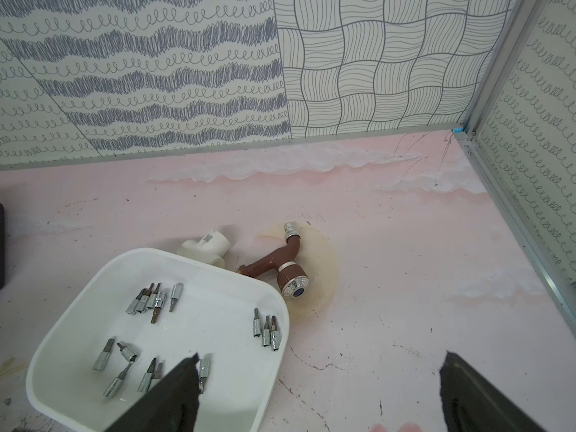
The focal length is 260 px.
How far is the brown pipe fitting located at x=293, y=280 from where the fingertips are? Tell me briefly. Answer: Around 22.8 centimeters, I'd say.
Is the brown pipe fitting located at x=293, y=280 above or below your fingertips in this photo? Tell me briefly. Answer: The brown pipe fitting located at x=293, y=280 appears above the fingertips in the photo.
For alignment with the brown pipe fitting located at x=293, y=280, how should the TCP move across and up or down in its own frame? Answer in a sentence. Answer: The gripper should go 3.1 centimeters left and 11.6 centimeters down.
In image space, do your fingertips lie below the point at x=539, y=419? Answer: No.
